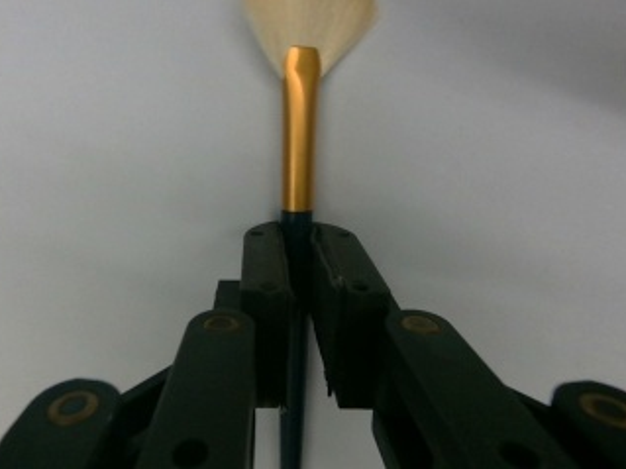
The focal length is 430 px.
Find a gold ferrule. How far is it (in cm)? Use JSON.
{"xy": [303, 65], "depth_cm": 8.1}
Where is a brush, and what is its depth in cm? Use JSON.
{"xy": [309, 30], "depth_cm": 8.0}
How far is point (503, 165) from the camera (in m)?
0.095
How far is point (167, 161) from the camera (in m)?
0.100
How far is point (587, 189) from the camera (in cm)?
9.5
